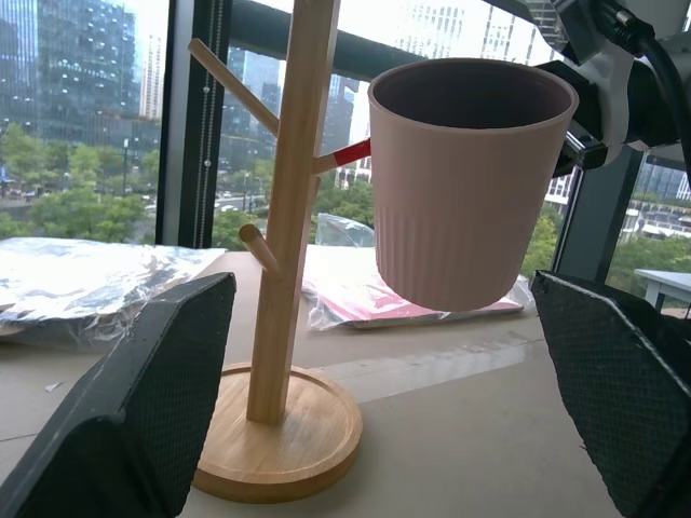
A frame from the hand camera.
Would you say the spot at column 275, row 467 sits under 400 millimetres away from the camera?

yes

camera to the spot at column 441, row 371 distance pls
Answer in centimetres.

40.9 centimetres

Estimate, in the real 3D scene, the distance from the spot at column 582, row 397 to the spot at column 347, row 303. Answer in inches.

16.9 inches

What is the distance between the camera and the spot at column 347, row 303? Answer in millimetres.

503 millimetres

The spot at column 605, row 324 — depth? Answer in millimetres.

71 millimetres

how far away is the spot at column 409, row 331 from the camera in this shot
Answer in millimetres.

493 millimetres

